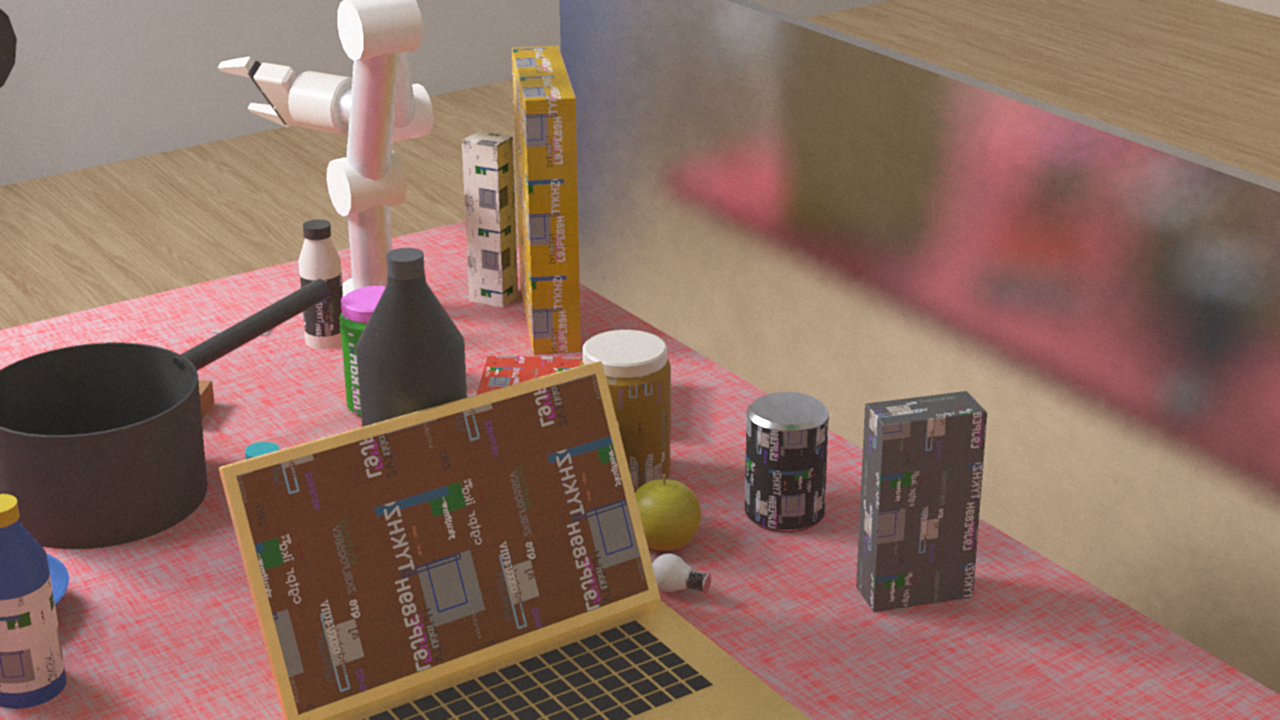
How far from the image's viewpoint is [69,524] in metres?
1.71

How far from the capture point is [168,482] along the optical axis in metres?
1.74

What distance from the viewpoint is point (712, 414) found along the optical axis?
1.96 meters

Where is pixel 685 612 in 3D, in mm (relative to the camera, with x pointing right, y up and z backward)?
(38, -213, -1621)

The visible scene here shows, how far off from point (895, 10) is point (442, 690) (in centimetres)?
527.3

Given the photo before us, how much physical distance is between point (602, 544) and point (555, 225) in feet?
1.74

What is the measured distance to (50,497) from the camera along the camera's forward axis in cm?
169.9

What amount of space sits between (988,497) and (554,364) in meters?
0.47

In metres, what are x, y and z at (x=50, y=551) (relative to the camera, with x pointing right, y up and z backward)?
(-0.528, -0.172, -1.719)

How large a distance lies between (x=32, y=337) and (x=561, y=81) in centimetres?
66.3

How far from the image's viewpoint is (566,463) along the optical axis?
1.58 meters

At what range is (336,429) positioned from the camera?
1.93 meters

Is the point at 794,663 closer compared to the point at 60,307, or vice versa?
the point at 794,663

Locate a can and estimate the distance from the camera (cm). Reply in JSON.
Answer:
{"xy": [786, 461], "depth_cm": 170.6}

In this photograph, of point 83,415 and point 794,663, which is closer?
point 794,663

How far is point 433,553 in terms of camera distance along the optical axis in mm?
1520

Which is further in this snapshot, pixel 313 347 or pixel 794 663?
pixel 313 347

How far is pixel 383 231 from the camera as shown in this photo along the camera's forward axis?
7.004 ft

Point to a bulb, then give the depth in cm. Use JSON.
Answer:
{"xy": [678, 575], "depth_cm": 163.2}
